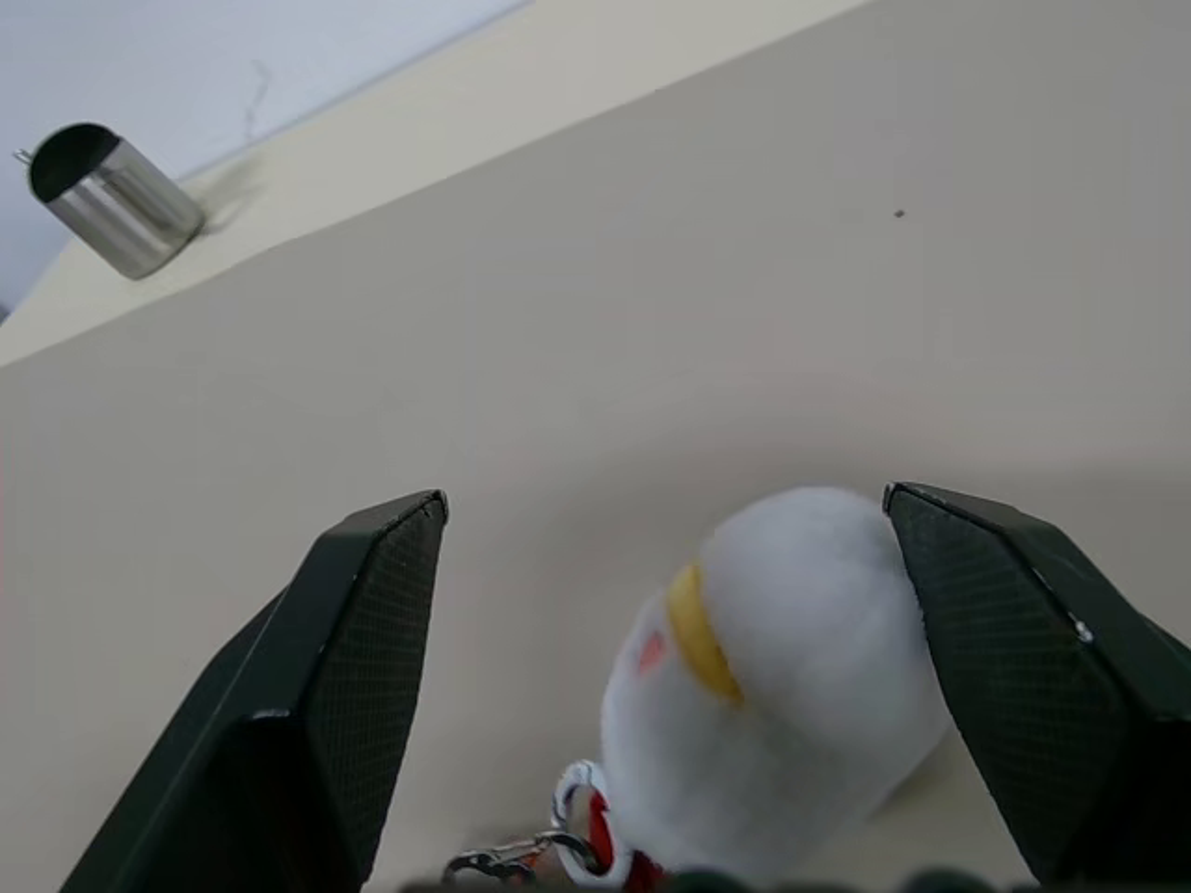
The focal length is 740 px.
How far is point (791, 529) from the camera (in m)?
0.105
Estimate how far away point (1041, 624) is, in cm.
7.0
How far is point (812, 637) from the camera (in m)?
0.096
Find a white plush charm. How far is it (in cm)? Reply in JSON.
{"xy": [775, 698], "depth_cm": 9.5}
